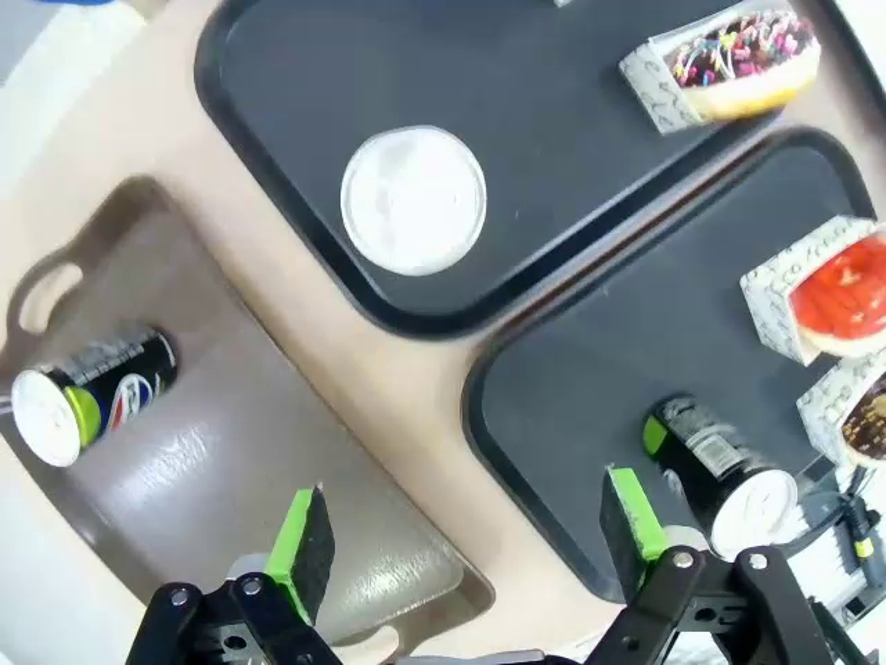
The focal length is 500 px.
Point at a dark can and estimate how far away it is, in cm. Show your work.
Position in the image: (413, 198)
Edges: (396, 128), (432, 274)
Apparent size = sqrt((432 - 396)^2 + (274 - 128)^2) = 150 px
Real size: about 8.8 cm
Depth = focal length * real size / apparent size = 500 * 8.8 / 150 = 29.3 cm
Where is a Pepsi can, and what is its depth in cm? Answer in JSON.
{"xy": [90, 392], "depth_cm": 21.2}
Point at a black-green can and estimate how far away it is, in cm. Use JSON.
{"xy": [720, 473], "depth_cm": 21.9}
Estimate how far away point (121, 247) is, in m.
0.290
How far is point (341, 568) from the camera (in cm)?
35.1
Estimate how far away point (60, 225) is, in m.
0.287
